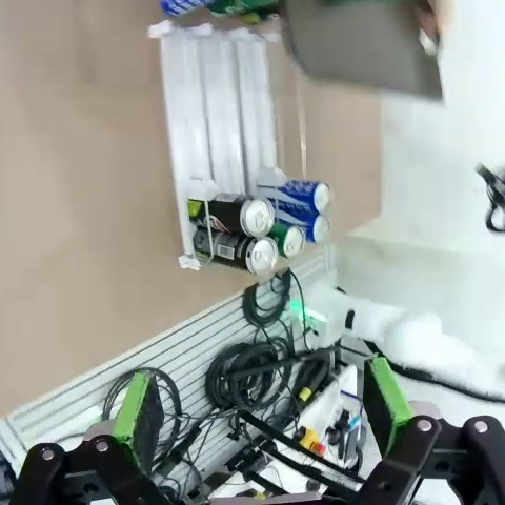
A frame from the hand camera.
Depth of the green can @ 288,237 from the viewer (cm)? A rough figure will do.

57 cm

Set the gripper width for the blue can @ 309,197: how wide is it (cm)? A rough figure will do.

5 cm

